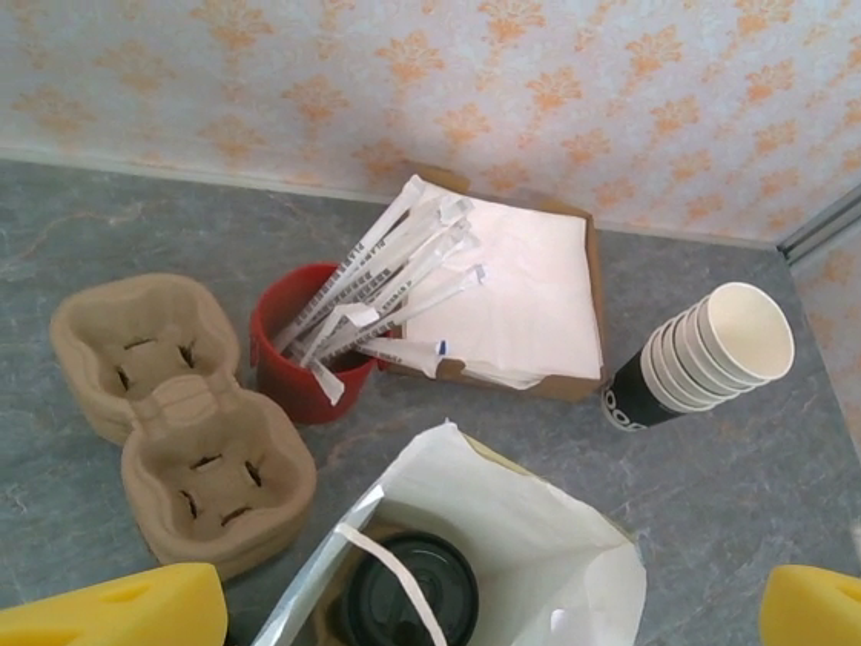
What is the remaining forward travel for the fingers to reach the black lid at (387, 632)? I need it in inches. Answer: I'd say 7.5 in.
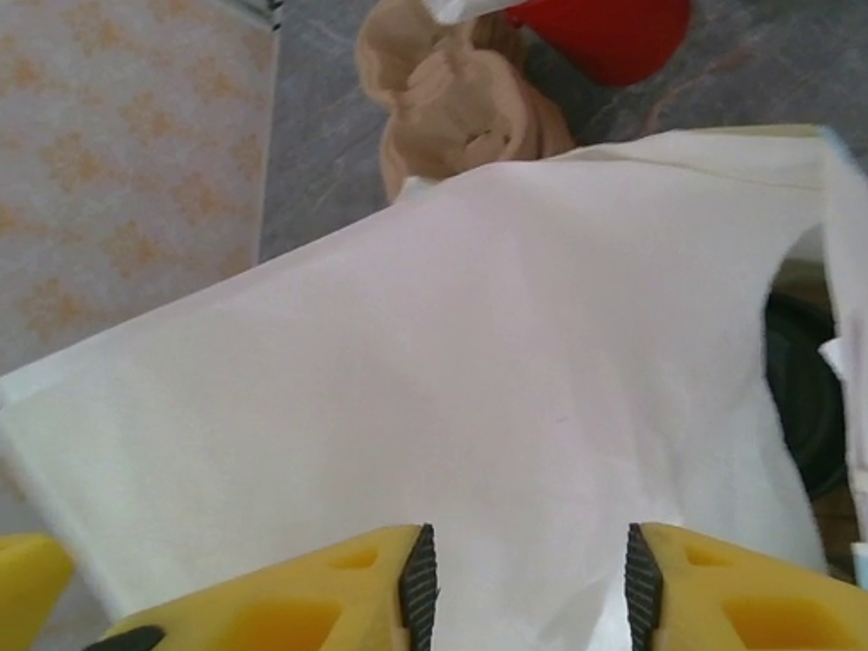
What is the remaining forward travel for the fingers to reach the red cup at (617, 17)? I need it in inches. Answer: I'd say 14.6 in.
